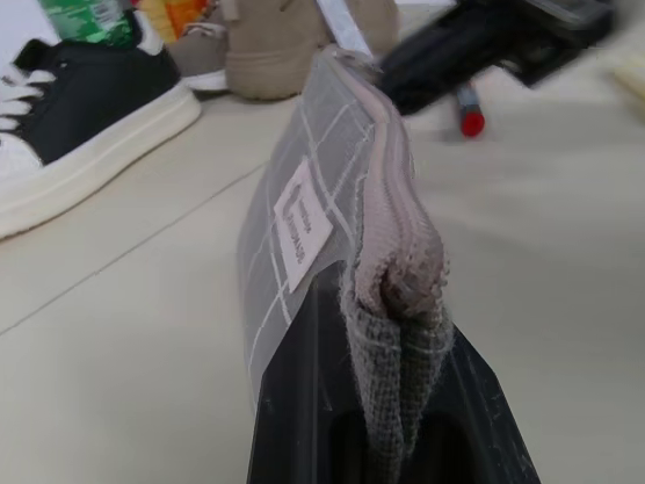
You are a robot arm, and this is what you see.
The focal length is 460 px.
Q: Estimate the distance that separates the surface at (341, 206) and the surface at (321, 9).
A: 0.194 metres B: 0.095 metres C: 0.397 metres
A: C
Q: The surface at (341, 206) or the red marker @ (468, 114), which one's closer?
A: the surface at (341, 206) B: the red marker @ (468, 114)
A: A
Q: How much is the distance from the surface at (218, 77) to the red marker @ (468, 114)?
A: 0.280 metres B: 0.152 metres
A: A
